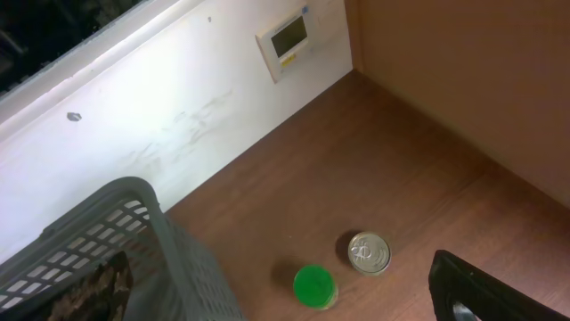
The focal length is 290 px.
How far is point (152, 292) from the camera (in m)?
0.60
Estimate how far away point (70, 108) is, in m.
0.46
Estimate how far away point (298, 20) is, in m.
0.58
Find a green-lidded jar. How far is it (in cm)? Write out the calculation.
Pixel: (315, 289)
Opposite edges: (294, 287), (337, 287)
Size in the image = 337 − 294 = 43 px
Actual size ≈ 7.0 cm
Distance from the camera = focal length × actual size ÷ size in the image = 290 × 7.0 ÷ 43 = 47.2 cm
